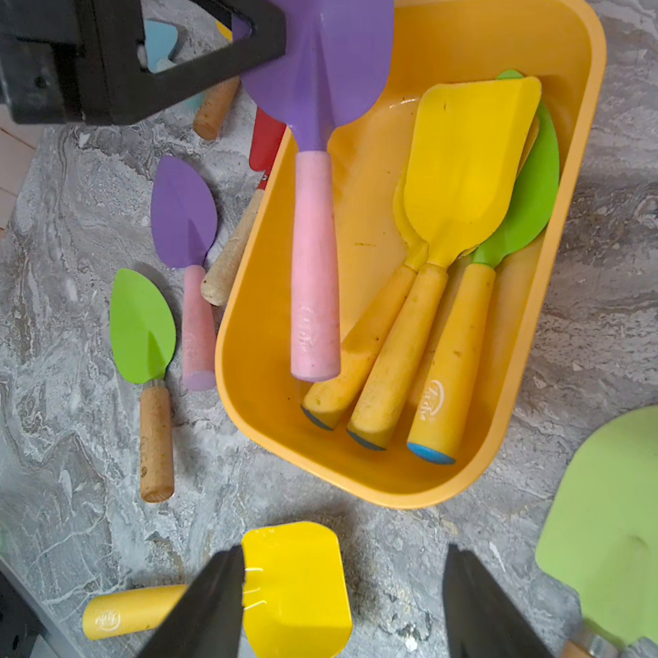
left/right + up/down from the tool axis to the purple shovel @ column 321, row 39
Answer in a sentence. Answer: Lining up the fingers on the purple shovel @ column 321, row 39 means moving them 1.3cm to the left and 11.0cm up.
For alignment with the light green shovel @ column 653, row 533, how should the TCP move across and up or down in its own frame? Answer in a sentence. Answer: Aligning the claw with the light green shovel @ column 653, row 533 in the end effector's frame takes 13.9cm to the right and 7.8cm down.
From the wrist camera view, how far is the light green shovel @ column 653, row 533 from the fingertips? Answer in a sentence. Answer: The distance separating the light green shovel @ column 653, row 533 from the fingertips is 17.6cm.
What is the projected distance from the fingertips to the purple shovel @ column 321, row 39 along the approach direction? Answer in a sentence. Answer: Looking down the gripper's axis, the fingertips are behind the purple shovel @ column 321, row 39 by 16.0cm.
